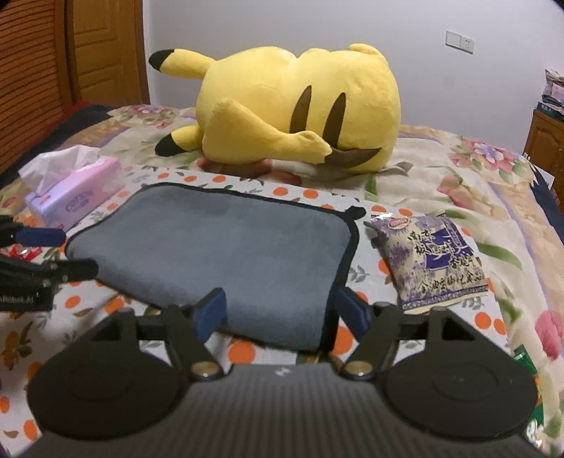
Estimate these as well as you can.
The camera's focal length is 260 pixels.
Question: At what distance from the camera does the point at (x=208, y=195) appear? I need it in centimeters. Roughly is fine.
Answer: 33 centimeters

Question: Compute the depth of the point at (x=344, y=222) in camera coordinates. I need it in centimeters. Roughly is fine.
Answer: 29 centimeters

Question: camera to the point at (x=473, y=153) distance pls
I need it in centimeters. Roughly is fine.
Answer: 56 centimeters

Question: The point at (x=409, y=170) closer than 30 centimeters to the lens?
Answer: No

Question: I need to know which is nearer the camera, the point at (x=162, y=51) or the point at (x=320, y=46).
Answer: The point at (x=162, y=51)

